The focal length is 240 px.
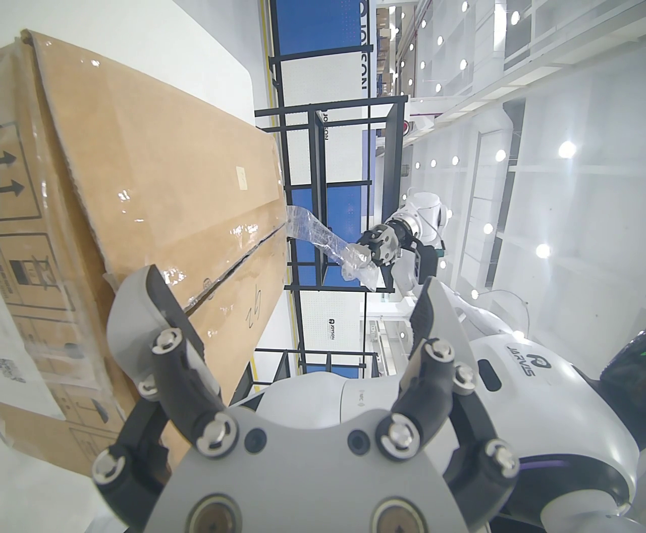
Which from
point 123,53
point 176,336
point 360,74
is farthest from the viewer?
point 360,74

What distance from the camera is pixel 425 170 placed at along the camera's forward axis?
5.548 metres

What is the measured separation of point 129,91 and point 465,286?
5.649 metres

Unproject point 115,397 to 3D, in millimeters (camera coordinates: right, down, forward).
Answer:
(-81, 53, 97)

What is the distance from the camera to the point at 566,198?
10.482 feet

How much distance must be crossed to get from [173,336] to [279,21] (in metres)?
3.535

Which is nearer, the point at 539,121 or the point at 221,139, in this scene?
the point at 221,139

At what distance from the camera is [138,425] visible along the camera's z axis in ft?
0.233

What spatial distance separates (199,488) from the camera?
47mm

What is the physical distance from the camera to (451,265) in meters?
5.042

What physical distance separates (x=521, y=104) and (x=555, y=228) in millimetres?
2137

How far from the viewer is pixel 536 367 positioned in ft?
1.157

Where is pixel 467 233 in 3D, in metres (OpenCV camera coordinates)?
(3.156, -0.744, 4.727)

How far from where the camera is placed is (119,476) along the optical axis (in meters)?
0.057

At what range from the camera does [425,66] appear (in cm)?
452.5

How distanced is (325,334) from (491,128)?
15.174ft

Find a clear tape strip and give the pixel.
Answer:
(318, 237)

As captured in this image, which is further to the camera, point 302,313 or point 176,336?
point 302,313
